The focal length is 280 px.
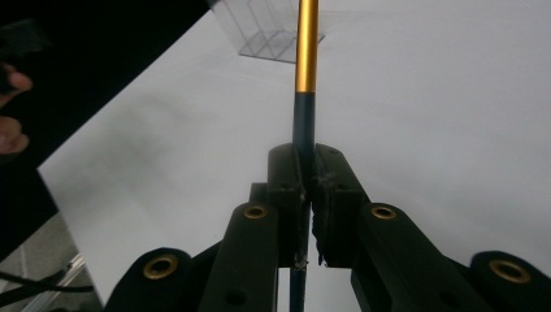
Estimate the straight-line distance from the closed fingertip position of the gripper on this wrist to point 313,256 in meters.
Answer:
0.112

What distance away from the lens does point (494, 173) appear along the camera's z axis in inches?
7.21

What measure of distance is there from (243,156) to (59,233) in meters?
1.420

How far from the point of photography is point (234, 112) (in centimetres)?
33.8

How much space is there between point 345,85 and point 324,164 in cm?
22.9

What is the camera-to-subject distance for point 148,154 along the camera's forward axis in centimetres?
36.2

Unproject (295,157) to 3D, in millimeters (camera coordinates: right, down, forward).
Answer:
(6, 1, 82)

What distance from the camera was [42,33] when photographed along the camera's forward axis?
250 mm

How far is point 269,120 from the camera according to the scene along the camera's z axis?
30.4 cm

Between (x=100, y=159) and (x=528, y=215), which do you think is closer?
(x=528, y=215)

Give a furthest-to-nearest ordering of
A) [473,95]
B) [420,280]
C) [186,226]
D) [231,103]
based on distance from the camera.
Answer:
[231,103]
[186,226]
[473,95]
[420,280]

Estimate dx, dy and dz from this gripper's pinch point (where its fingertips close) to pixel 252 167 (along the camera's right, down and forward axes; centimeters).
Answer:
(-3.0, 0.4, 16.2)

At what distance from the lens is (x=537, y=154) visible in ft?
0.589

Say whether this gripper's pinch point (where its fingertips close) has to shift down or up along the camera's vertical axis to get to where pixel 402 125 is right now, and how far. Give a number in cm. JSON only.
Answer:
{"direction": "up", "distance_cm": 3.2}

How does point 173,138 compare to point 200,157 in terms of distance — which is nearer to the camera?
point 200,157

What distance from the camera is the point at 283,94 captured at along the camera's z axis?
0.321 meters

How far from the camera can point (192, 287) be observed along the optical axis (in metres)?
0.056

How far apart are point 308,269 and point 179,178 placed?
7.03 inches

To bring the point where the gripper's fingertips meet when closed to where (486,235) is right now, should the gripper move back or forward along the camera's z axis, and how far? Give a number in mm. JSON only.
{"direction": "forward", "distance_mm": 53}

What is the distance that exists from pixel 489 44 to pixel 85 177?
496 mm

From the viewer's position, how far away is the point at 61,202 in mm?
385

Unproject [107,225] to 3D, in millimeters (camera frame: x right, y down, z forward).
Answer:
(-188, 78, 315)

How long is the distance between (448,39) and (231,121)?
0.775 ft

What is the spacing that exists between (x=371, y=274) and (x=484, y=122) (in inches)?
7.82

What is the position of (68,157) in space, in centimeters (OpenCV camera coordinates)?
(-33.4, 0.4, 45.3)

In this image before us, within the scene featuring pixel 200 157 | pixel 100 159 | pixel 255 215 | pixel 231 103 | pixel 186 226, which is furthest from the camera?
pixel 100 159
